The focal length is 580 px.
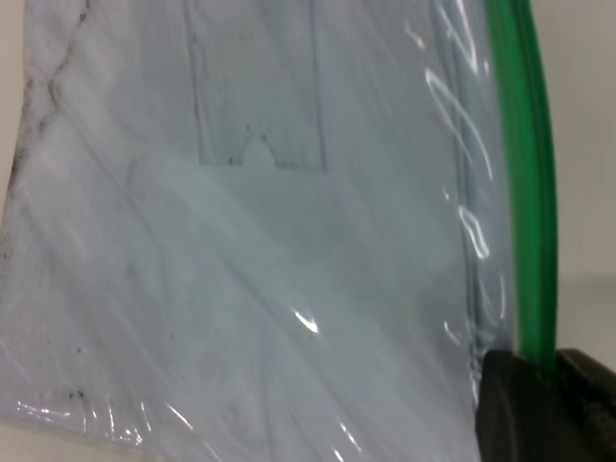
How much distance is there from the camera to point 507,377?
115mm

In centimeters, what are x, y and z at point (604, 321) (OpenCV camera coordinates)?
(10.0, 2.9, 19.7)

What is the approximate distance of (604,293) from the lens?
19.8 centimetres

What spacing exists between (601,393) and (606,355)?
104mm

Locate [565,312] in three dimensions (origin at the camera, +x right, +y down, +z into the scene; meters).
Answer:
(0.089, 0.026, 0.200)

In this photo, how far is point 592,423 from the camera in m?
0.098

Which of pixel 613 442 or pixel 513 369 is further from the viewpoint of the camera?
pixel 513 369

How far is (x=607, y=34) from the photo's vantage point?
208mm

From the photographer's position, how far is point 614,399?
10.1 cm

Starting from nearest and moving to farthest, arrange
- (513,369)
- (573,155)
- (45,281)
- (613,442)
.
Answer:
(613,442)
(513,369)
(573,155)
(45,281)

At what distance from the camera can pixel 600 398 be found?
102 millimetres

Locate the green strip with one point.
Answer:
(526, 173)

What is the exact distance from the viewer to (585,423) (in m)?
0.099

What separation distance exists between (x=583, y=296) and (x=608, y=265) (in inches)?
0.53

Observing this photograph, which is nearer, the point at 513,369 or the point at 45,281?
the point at 513,369

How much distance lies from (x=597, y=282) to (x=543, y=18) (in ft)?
0.315

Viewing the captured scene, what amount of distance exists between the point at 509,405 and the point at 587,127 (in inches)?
5.30

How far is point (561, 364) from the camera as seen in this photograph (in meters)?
0.116
